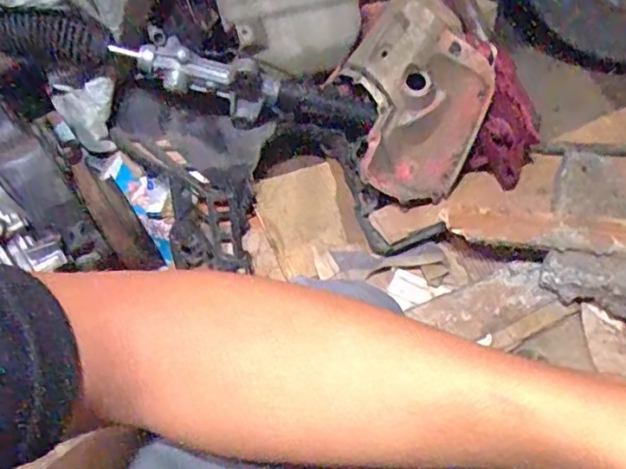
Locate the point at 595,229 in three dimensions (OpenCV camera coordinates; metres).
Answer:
(0.408, -0.007, 0.822)

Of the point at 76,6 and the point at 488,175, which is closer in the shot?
the point at 76,6

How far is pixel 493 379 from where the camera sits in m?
0.228

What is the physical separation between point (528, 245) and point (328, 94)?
1.363 feet

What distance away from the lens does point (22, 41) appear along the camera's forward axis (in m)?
0.843

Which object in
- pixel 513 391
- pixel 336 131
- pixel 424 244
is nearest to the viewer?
pixel 513 391

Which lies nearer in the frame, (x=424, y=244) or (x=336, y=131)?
(x=424, y=244)

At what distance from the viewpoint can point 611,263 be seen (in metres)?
0.801

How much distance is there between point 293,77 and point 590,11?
2.188ft

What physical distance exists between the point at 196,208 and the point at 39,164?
302 millimetres

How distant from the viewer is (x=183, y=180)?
36.57 inches

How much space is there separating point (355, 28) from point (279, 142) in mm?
242

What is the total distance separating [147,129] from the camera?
3.073 ft

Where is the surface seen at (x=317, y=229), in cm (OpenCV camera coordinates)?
(0.7, -0.8, 93.7)

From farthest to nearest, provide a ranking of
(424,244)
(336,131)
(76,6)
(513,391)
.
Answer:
(336,131) > (424,244) > (76,6) > (513,391)

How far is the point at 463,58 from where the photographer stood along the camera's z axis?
941 millimetres

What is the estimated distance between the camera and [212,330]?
25.6 centimetres

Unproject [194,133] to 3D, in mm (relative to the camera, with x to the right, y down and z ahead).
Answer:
(-196, -167, 951)

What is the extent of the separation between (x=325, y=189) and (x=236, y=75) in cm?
22.6

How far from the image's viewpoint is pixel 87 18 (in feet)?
2.622

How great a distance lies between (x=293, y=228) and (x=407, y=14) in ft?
1.261

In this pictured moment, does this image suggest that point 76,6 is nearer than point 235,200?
Yes

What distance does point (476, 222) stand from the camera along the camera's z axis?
843mm
